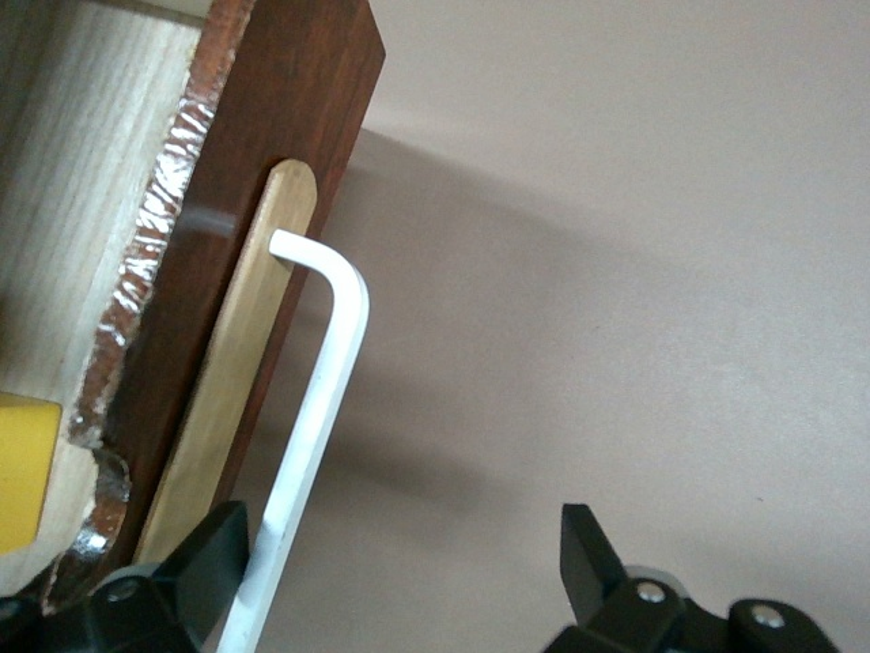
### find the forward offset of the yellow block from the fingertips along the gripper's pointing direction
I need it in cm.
4.1 centimetres.

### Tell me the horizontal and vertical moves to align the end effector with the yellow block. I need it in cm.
Left 15.1 centimetres, then up 0.5 centimetres.

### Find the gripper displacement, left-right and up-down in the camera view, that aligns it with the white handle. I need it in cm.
Left 2.2 centimetres, then up 3.9 centimetres.

